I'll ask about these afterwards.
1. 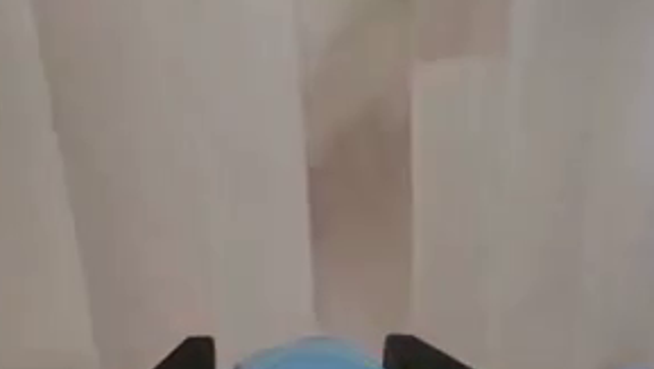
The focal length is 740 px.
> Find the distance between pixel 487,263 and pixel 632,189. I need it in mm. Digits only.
86
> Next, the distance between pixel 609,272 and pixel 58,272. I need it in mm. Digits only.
275
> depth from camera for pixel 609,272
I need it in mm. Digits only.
392
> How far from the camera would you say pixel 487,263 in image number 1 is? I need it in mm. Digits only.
354
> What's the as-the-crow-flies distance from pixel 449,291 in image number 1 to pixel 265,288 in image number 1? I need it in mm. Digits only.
93
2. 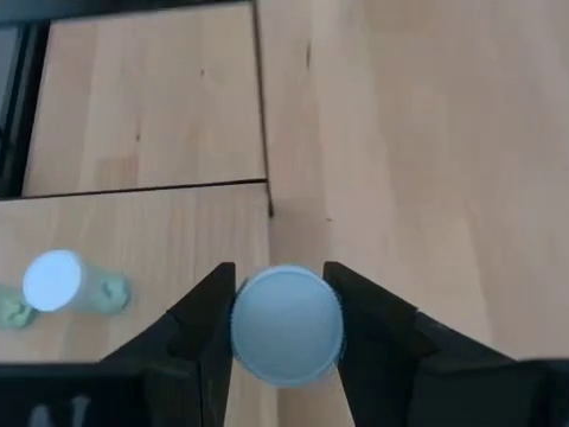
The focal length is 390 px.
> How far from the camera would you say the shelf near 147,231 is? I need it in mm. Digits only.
227
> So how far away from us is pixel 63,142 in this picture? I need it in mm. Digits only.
300
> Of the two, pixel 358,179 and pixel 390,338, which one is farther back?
pixel 358,179
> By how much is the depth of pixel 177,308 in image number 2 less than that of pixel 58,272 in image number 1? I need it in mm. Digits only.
187
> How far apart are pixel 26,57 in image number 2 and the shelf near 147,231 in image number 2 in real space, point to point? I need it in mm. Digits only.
232
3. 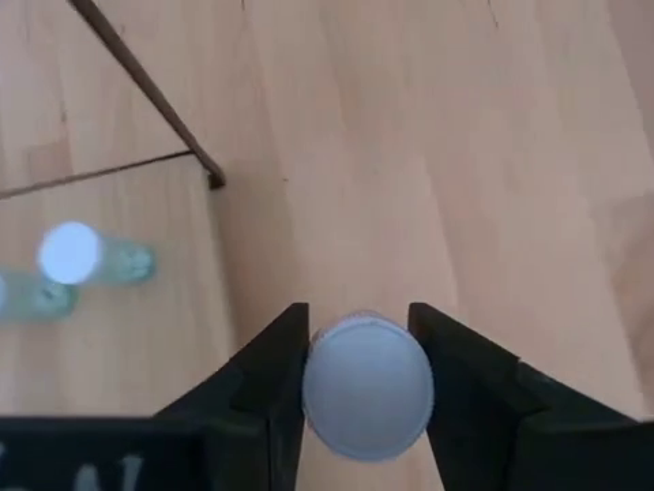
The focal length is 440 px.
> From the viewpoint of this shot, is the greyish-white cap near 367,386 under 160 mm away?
Yes.
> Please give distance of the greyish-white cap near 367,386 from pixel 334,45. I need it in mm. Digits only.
272
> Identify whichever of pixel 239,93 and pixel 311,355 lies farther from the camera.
pixel 239,93
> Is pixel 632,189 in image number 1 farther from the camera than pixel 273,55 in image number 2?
Yes.
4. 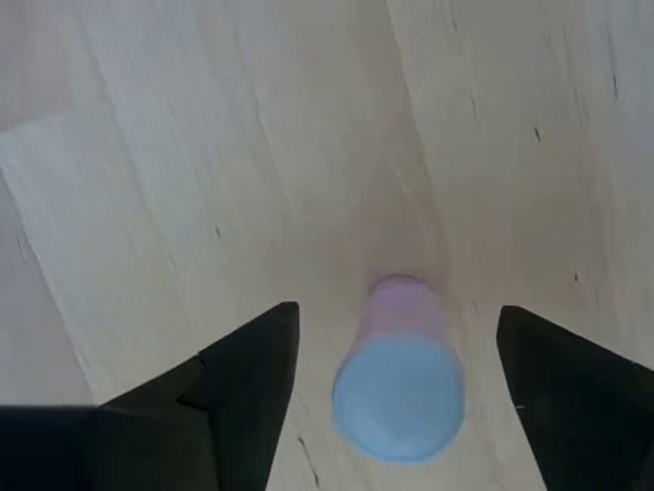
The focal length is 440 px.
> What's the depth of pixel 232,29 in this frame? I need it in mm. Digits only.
139
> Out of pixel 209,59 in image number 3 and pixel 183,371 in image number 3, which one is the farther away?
pixel 209,59 in image number 3
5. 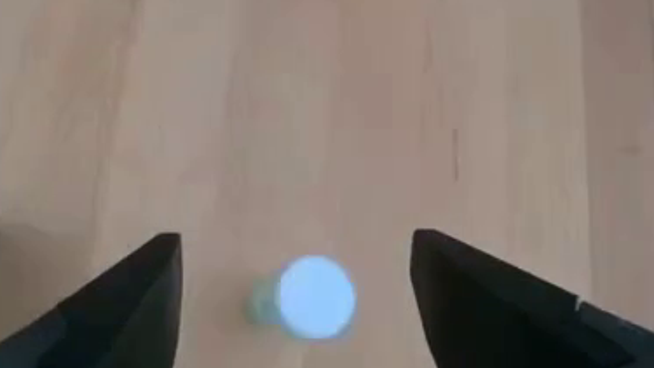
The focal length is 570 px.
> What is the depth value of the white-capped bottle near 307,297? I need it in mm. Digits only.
184
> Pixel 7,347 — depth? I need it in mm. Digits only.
60
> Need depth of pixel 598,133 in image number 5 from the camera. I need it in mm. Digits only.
321
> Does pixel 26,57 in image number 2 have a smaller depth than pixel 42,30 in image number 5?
No.
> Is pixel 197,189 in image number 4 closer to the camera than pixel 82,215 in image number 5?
Yes.
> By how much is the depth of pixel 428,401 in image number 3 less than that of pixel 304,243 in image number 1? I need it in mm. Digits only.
222
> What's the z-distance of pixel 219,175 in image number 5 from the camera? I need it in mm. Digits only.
248
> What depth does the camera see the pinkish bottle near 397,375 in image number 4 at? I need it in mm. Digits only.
84
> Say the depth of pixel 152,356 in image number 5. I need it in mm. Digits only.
81
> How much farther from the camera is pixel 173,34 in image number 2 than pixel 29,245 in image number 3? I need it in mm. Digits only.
81
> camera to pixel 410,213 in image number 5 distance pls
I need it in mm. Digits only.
275
